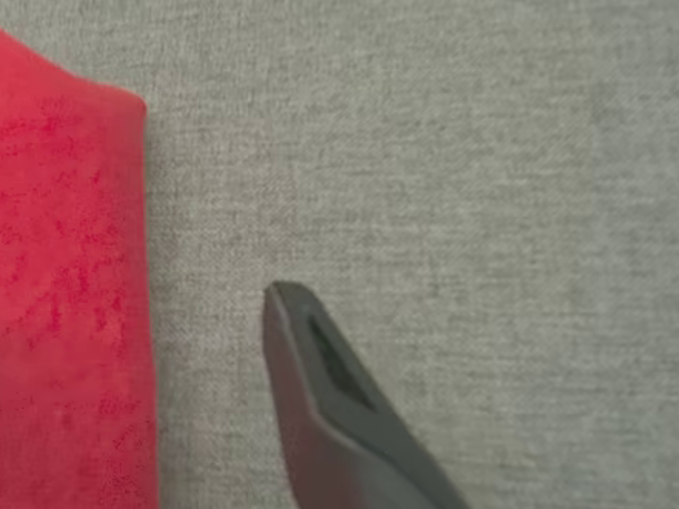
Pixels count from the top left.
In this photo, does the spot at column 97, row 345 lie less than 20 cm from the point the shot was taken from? Yes.
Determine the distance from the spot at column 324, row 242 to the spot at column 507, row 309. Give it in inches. About 1.2 in.
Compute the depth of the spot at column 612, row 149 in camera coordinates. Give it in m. About 0.149 m.
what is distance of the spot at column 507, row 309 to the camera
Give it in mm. About 138 mm.
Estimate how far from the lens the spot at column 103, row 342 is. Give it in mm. About 119 mm.
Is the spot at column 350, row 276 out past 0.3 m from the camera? No.
